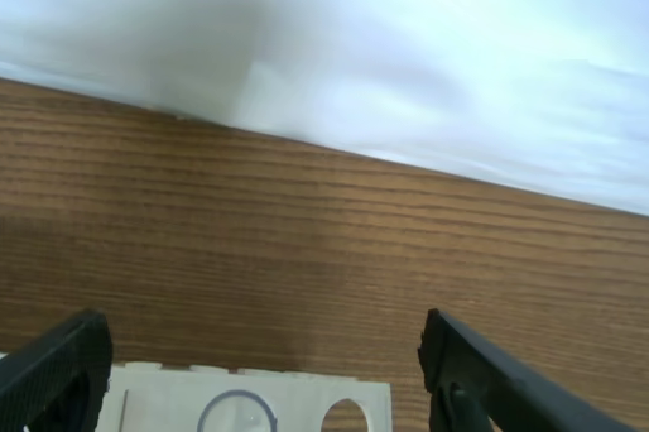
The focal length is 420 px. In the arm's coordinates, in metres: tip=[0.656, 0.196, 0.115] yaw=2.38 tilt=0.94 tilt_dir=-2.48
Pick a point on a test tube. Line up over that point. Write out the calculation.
Test tube: at (236, 413)
Going straight down, the gripper lands at: (213, 366)
Gap right in the picture: about 0.000 m
Gap up in the picture: about -0.018 m
Picture right, in the arm's axes = (cos(yaw), sin(yaw)) = (cos(2.38), sin(2.38)) = (-0.724, 0.690)
Picture up, in the arm's axes = (-sin(yaw), cos(yaw)) = (-0.690, -0.724)
Move = gap right * picture right + gap up * picture up = 0.000 * (-0.724, 0.690) + (-0.018) * (-0.690, -0.724) = (0.012, 0.013) m
New position = tip + move = (0.656, 0.196) + (0.012, 0.013) = (0.668, 0.209) m
Length of the move = sqrt(0.012^2 + 0.013^2) = 0.018 m
Lined up before moving (within 0.02 m)? 0.018 < 0.02, so yes
